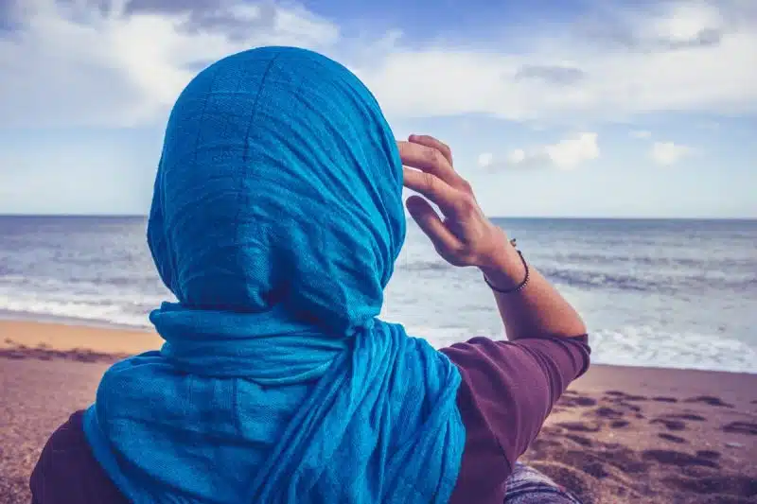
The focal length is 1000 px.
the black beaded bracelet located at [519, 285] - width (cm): 5
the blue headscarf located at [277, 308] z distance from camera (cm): 100
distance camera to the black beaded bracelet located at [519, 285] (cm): 126
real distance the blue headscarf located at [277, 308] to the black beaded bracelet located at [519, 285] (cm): 38
